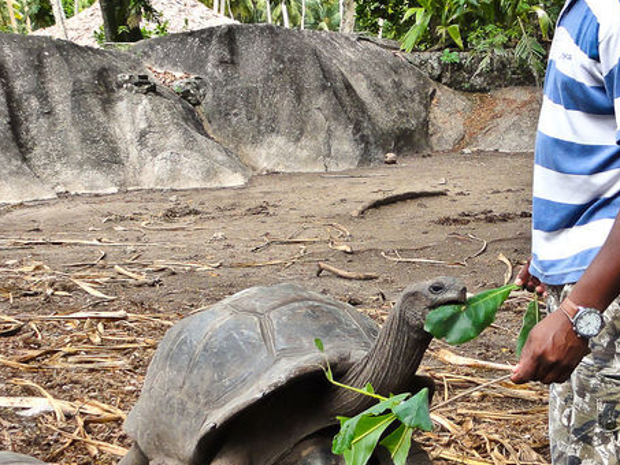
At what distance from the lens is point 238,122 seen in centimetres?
1390

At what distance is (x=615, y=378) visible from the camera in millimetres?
1755

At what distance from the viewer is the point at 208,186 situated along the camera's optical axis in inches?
474

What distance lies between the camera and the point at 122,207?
1036 cm

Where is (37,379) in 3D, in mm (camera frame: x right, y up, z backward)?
(-1352, -740, -4293)

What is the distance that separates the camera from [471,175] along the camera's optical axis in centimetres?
1159

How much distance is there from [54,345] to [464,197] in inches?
236

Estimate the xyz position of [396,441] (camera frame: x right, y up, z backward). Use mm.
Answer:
(209, -505, -1982)

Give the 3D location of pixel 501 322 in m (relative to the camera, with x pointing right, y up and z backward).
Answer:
(1.24, -0.58, -5.27)

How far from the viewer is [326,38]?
15.2 m

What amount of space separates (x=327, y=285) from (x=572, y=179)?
4.41 m

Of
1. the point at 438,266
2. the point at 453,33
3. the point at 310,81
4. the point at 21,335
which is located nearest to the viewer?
the point at 21,335

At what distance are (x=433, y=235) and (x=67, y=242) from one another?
3.38 metres

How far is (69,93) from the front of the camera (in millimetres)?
12772

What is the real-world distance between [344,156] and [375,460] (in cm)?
1148

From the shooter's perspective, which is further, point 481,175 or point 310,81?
point 310,81

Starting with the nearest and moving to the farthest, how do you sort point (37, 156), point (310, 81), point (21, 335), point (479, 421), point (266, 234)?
1. point (479, 421)
2. point (21, 335)
3. point (266, 234)
4. point (37, 156)
5. point (310, 81)

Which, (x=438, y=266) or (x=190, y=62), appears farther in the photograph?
(x=190, y=62)

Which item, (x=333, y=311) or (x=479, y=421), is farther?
(x=479, y=421)

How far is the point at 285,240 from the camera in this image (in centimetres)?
783

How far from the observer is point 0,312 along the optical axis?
18.1ft

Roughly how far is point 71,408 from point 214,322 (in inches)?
53.8

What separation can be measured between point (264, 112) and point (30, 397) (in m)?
10.3
